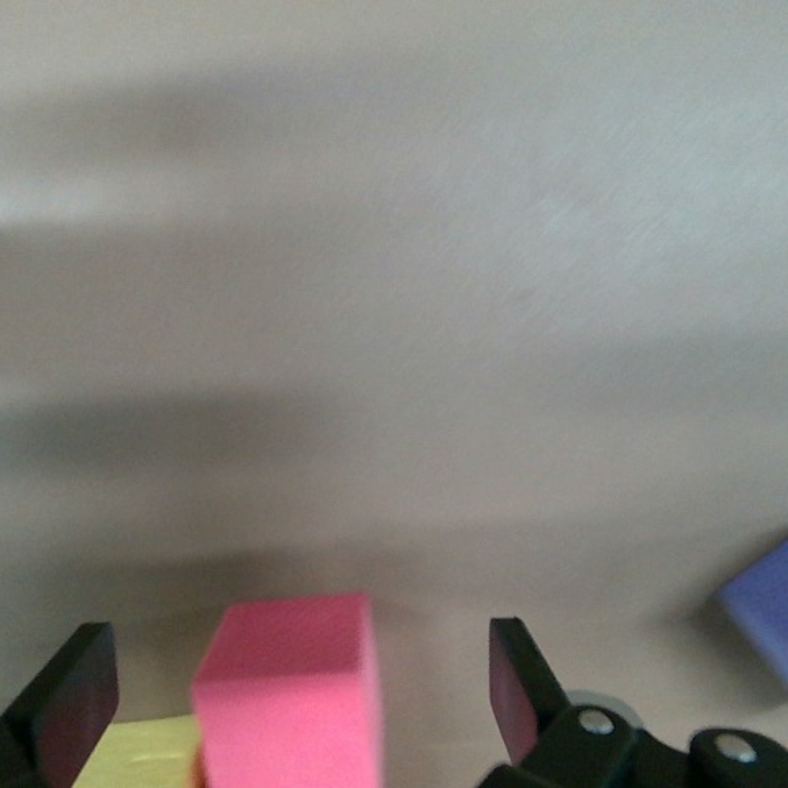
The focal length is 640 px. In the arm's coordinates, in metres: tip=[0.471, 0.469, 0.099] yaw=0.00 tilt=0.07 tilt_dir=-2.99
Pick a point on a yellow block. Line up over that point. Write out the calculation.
Yellow block: pixel (138, 755)
Spot straight below the gripper: (336, 510)
Offset right in the image: about -0.080 m
Offset up in the image: about -0.097 m
Image right, in the arm's axes = (cos(yaw), sin(yaw)) = (cos(0.00), sin(0.00)) = (1.000, 0.000)
Image up, in the arm's axes = (-sin(yaw), cos(yaw)) = (0.000, 1.000)
Move = offset right * image right + offset up * image up = -0.080 * (1.000, 0.000) + (-0.097) * (0.000, 1.000) = (-0.080, -0.097) m
Goal = tip + move = (0.471, 0.469) + (-0.080, -0.097) = (0.391, 0.372) m
Distance to move = sqrt((-0.080)^2 + (-0.097)^2) = 0.126 m
Already lined up (within 0.02 m)? 0.126 >= 0.02, so no
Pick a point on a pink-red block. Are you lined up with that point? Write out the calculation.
Pink-red block: pixel (289, 688)
Spot straight below the gripper: (336, 510)
Offset right in the image: about -0.011 m
Offset up in the image: about -0.043 m
Image right, in the arm's axes = (cos(yaw), sin(yaw)) = (cos(0.00), sin(0.00)) = (1.000, 0.000)
Image up, in the arm's axes = (-sin(yaw), cos(yaw)) = (0.000, 1.000)
Move = offset right * image right + offset up * image up = -0.011 * (1.000, 0.000) + (-0.043) * (0.000, 1.000) = (-0.011, -0.043) m
Goal = tip + move = (0.471, 0.469) + (-0.011, -0.043) = (0.460, 0.426) m
Distance to move = sqrt((-0.011)^2 + (-0.043)^2) = 0.044 m
Lined up (within 0.02 m)? 0.044 >= 0.02, so no
